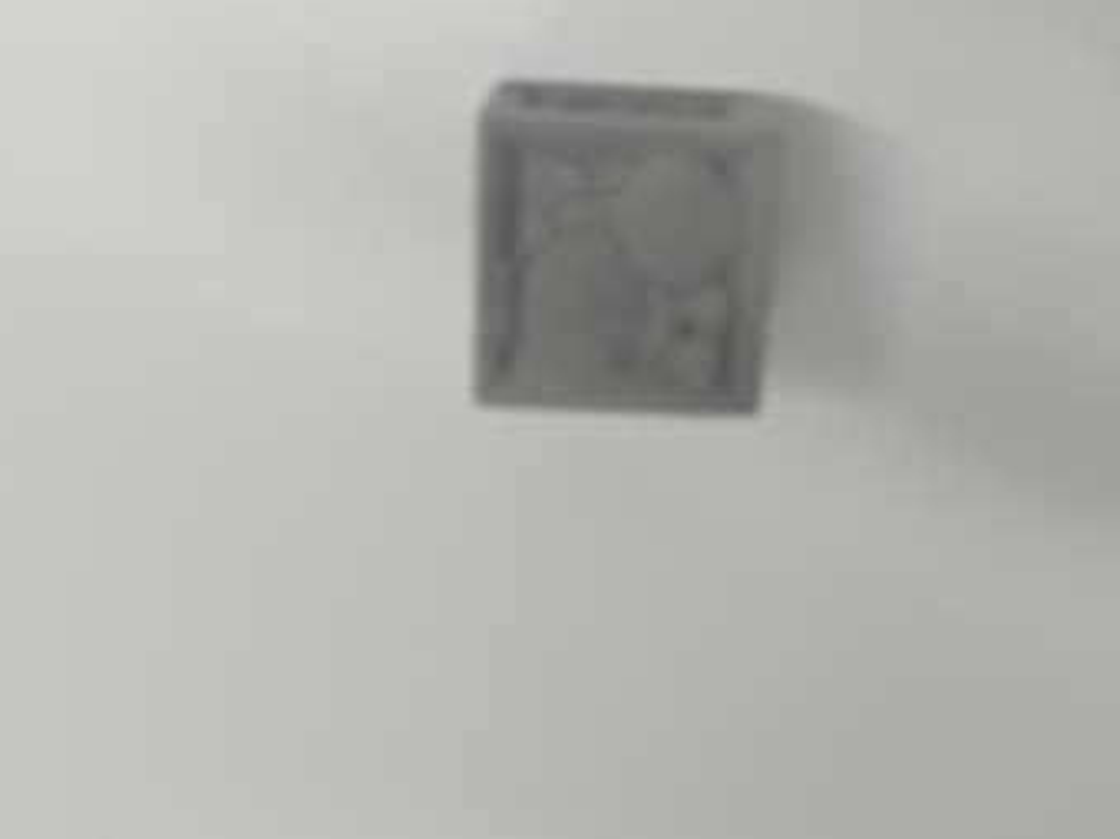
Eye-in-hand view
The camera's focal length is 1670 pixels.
What width must the gripper clear to close on the grey block located at x=619, y=196? Tell me briefly.
Answer:
Roughly 5.2 centimeters.
Looking at this photo, what's the depth of the grey block located at x=619, y=196? Tell me briefly.
Answer:
Roughly 30.0 centimeters from the viewpoint.
